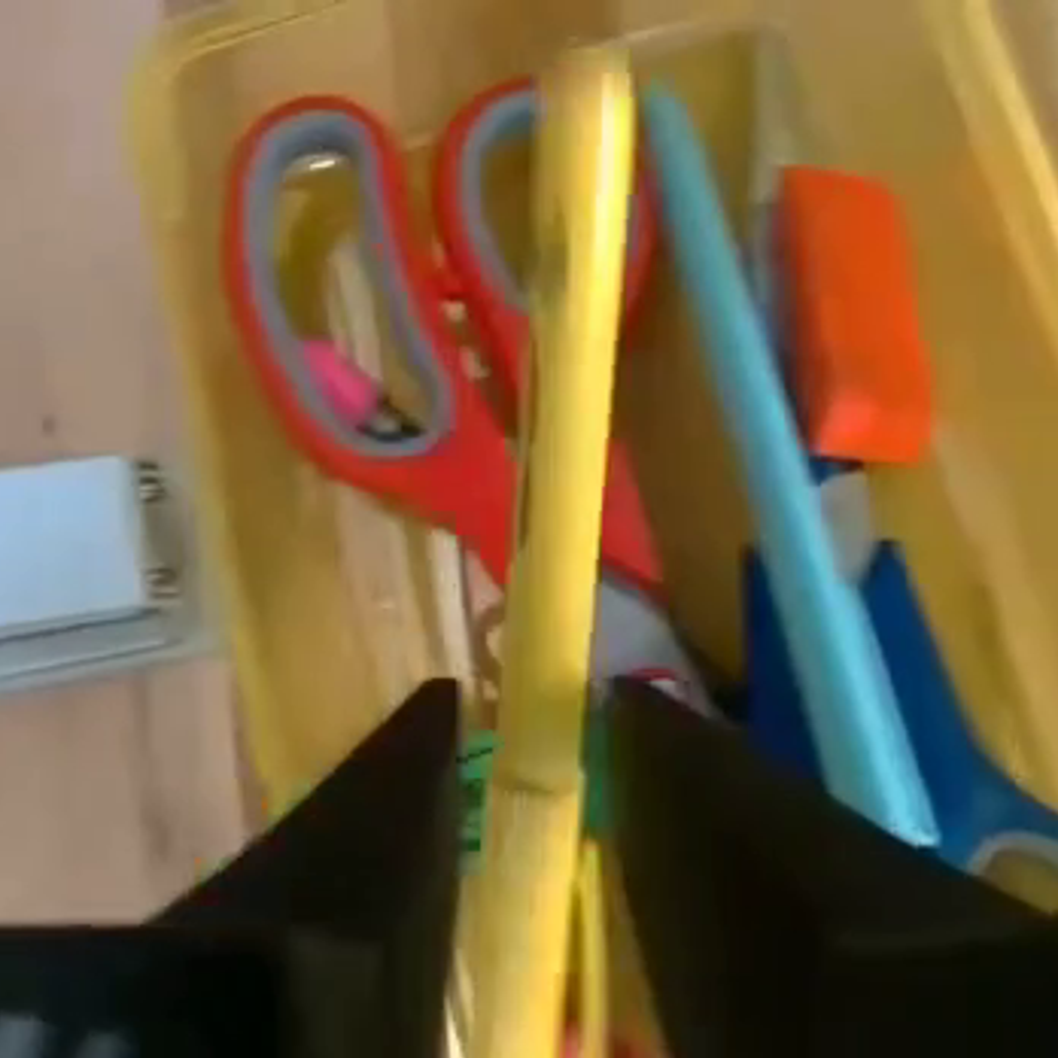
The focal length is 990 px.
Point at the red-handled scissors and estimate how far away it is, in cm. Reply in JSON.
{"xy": [387, 305], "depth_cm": 16.1}
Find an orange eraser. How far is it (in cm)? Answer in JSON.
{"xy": [855, 305], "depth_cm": 15.0}
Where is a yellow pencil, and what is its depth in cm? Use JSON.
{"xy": [560, 457], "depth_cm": 9.9}
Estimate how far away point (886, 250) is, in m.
0.15
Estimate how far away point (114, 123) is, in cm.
18.9
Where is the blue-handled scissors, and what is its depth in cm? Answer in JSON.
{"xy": [931, 755], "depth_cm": 13.7}
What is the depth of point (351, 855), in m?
0.07
